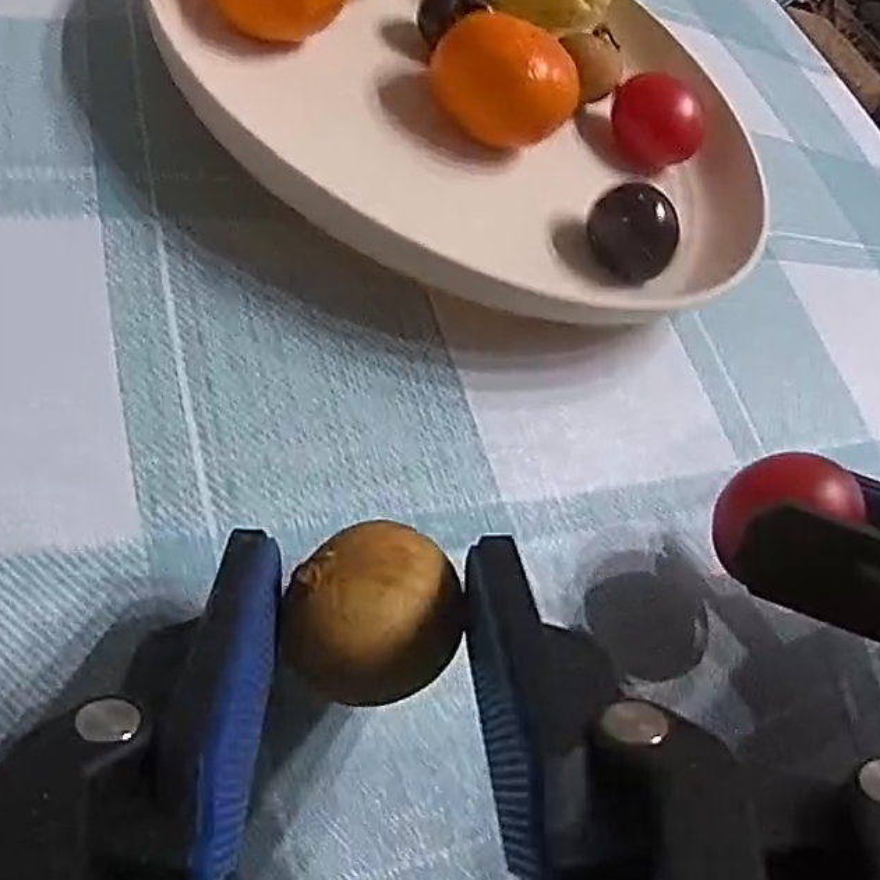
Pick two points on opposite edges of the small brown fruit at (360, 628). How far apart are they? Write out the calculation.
Real span ≈ 3.0 cm
Opposite edges: (306, 683), (441, 548)
Span in the image = √((441 - 306)² + (683 - 548)²) = 191 px
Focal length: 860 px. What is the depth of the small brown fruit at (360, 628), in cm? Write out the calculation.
Distance = focal length × real span / span in the image = 860 × 3.0 / 191 = 13.5 cm
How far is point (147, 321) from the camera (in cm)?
19.3
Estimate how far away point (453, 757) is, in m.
0.159
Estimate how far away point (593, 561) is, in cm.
20.1
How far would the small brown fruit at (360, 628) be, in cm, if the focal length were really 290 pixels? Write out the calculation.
Distance = focal length × real span / span in the image = 290 × 3.0 / 191 = 4.6 cm
